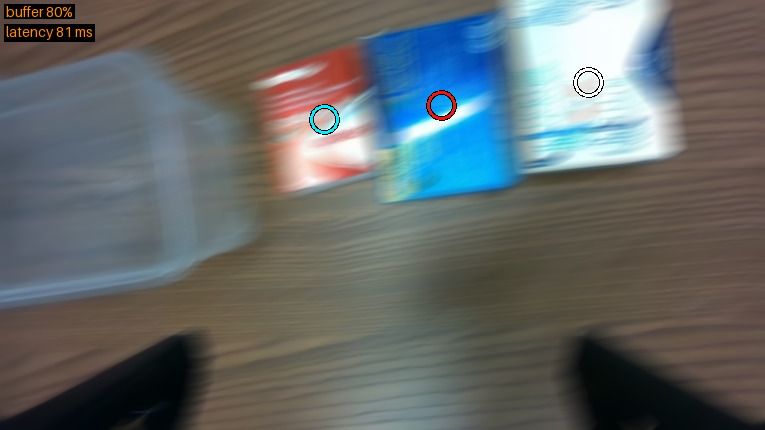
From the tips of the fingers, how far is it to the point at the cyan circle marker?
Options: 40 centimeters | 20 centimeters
20 centimeters
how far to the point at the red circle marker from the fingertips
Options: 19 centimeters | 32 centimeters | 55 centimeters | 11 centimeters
19 centimeters
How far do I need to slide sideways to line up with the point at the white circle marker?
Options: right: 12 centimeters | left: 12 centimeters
right: 12 centimeters
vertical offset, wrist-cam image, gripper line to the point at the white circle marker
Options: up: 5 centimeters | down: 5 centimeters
up: 5 centimeters
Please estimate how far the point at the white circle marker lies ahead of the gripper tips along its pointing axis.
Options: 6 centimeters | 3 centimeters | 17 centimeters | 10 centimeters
17 centimeters
